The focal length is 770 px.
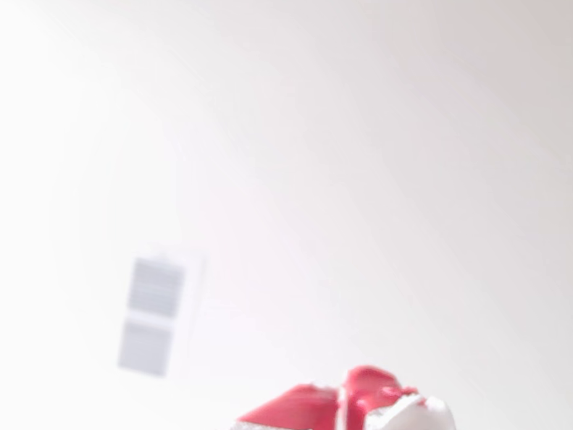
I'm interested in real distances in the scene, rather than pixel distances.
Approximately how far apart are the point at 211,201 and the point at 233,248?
94mm

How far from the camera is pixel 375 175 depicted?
1389 mm

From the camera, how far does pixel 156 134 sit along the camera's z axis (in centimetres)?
138.0

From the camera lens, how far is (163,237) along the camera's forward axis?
1.388 metres

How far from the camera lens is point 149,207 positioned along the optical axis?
1.385 metres

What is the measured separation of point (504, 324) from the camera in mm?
1406

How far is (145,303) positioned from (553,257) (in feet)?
2.568

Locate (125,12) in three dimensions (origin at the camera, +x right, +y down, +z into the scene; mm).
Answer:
(-302, -383, 1367)

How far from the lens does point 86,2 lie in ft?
4.475

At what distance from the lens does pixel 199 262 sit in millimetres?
1391

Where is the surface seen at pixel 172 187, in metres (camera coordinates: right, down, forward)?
(-0.207, -0.051, 1.384)

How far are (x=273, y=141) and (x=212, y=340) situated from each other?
15.13 inches

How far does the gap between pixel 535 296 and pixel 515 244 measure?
0.112 metres

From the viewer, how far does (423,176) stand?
1.391m

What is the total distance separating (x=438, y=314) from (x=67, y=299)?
27.49 inches

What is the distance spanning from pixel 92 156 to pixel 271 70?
365mm

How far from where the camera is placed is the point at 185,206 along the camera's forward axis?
1.386 metres

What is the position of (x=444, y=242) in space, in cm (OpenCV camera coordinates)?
(29.3, 5.0, 139.7)
